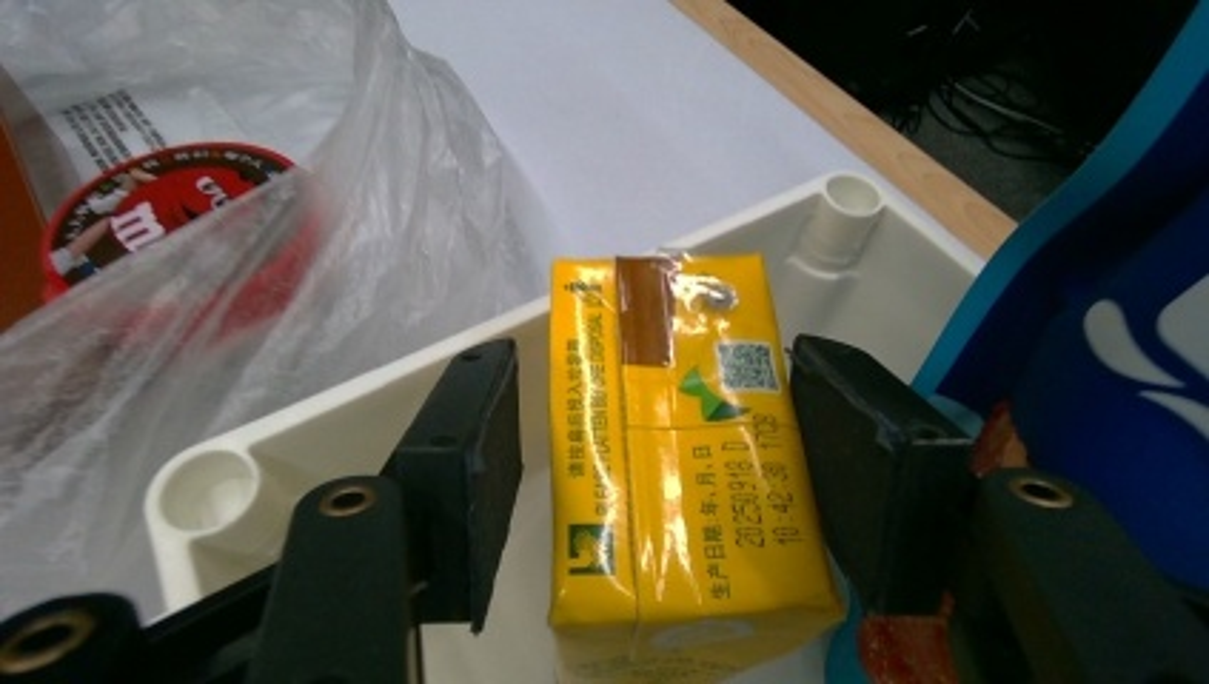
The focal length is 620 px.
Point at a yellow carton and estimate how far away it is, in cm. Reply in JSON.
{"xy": [694, 585], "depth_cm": 8.2}
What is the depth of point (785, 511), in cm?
8.7
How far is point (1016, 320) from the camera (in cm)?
11.4
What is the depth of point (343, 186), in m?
0.155
